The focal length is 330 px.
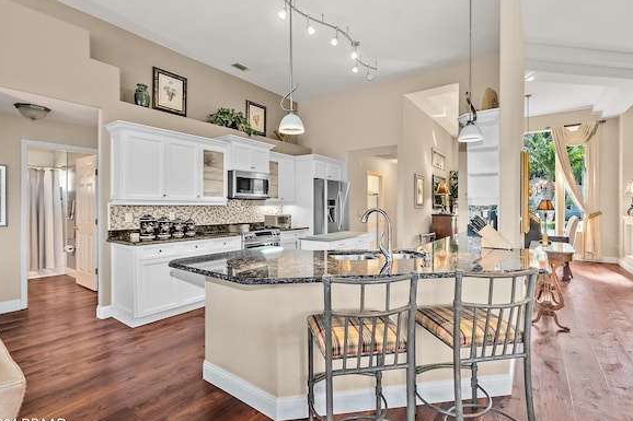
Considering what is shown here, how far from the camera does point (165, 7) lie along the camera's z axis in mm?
3675

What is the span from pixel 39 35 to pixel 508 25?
4.34 metres

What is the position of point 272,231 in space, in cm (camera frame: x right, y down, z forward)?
(-66, 31, 495)

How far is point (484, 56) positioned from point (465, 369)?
432 cm

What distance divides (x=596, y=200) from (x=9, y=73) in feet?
31.1

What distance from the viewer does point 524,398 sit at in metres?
2.05

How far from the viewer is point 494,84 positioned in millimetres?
4593

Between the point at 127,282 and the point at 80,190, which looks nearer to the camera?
the point at 127,282

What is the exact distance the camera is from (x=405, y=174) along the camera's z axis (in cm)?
544

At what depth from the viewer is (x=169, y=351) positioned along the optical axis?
114 inches

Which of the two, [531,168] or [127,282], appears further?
[531,168]

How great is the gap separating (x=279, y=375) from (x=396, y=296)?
84 centimetres

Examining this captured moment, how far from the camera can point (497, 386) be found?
6.91 ft

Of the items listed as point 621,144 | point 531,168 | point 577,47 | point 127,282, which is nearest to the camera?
point 127,282

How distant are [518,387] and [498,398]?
0.23m

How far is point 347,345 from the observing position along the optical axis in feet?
4.89

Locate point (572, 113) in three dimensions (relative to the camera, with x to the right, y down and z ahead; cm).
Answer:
(551, -210, 688)

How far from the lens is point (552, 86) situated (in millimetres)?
5549

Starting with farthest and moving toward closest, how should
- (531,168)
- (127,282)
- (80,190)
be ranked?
(531,168)
(80,190)
(127,282)

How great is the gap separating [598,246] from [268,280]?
7.89 metres

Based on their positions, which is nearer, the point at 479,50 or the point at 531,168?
the point at 479,50

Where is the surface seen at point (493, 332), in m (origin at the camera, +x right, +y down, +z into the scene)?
(0.88, 0.61, 1.60)

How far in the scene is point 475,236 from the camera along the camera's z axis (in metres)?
3.57
